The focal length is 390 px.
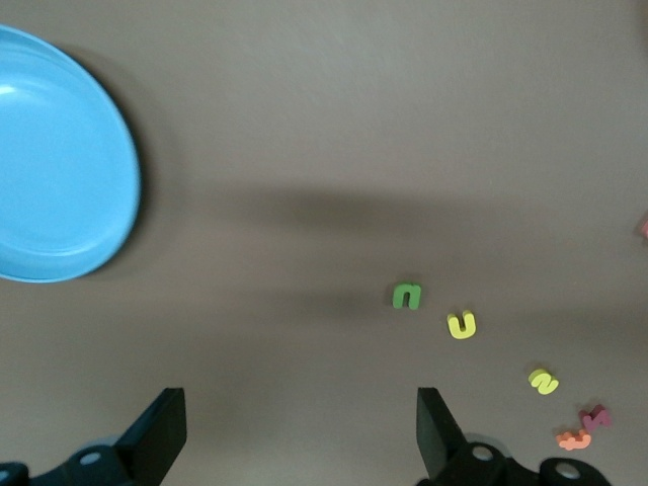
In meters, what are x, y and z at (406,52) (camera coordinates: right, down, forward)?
(0.060, -0.148, 0.295)

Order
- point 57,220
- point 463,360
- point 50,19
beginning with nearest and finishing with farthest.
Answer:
point 50,19 → point 57,220 → point 463,360

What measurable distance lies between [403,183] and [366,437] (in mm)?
265

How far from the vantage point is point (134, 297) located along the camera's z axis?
0.364 meters

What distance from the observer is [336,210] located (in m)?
0.334

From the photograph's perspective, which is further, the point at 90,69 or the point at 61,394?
the point at 61,394

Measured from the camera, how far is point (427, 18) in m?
0.288

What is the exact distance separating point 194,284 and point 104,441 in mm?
220

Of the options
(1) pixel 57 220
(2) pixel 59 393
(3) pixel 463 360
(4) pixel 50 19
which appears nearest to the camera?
(4) pixel 50 19

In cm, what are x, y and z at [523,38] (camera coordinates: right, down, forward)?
(14.7, -15.6, 29.1)

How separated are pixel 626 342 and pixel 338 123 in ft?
1.101

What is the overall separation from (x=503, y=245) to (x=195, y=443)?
37.0 cm

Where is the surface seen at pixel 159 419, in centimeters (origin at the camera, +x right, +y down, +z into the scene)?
(-5.4, 5.6, 12.6)

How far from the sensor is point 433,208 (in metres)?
0.332

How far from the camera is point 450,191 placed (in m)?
0.327

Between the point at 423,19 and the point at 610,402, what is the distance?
0.397 meters

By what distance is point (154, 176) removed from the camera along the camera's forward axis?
0.329 m

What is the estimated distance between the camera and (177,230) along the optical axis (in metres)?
0.343

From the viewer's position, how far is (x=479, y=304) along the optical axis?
35.8 cm

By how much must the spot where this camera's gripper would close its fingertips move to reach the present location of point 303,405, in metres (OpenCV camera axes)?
(-0.014, 0.098, 0.232)

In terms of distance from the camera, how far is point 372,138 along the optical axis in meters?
0.316

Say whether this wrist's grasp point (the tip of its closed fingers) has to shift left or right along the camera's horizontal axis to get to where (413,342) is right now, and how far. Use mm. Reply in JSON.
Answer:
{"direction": "right", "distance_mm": 92}

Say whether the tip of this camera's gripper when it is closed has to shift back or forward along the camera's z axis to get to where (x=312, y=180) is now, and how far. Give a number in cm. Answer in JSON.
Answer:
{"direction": "forward", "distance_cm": 16.3}

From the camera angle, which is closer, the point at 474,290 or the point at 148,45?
the point at 148,45

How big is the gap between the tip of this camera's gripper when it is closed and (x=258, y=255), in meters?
0.199

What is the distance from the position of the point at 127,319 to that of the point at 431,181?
30.7 centimetres
